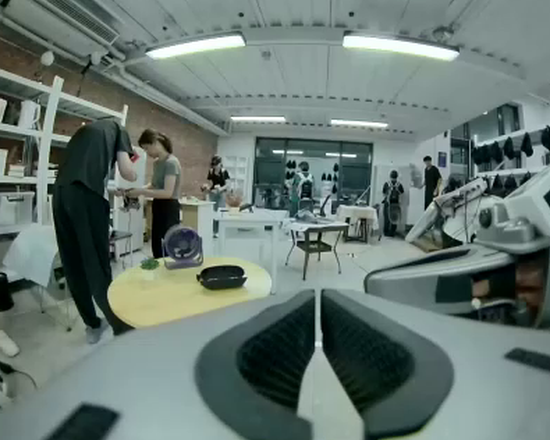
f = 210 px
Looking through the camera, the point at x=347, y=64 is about 2282 millimeters away.
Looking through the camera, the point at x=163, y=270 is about 855 millimeters away.
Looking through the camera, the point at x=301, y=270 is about 2723 millimeters away.
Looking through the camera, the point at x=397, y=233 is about 4534 millimeters away.
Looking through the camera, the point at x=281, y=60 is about 2446 millimeters away.
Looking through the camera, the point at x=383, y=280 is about 137 millimeters away.
